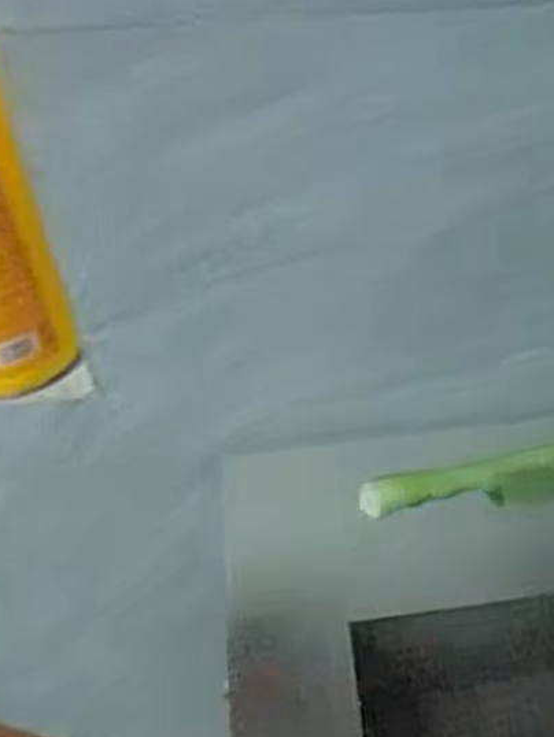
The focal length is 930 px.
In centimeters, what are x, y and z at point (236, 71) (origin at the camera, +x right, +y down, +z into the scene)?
(-2.0, -14.9, 46.9)

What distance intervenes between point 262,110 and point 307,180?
0.053m

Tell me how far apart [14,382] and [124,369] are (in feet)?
0.236

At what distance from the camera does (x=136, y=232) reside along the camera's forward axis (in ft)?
1.810

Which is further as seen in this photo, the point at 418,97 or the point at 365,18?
the point at 418,97

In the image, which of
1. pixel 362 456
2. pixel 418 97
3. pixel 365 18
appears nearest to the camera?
pixel 365 18

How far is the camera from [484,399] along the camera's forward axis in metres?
0.698

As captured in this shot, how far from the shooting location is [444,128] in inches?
19.92

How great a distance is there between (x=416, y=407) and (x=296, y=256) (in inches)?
7.53

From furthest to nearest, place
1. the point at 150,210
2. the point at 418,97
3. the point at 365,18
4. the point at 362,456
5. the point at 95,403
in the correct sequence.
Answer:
the point at 362,456, the point at 95,403, the point at 150,210, the point at 418,97, the point at 365,18

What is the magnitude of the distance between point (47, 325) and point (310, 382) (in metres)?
0.182

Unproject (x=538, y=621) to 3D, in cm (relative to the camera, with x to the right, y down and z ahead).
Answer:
(18.0, 17.4, 63.3)

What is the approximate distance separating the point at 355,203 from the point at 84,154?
0.495 ft

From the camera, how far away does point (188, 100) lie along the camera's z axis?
0.484 metres

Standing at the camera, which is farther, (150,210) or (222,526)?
(222,526)

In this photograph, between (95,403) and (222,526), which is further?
(222,526)

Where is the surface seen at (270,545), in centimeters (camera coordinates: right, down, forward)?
(-0.4, 15.3, 81.8)

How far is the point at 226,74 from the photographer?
1.543 ft

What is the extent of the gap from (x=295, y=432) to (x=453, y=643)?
191 millimetres

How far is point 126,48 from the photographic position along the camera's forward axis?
46.0cm

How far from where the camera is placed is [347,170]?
1.706ft

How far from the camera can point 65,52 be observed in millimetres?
466

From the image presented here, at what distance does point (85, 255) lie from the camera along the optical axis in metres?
0.564
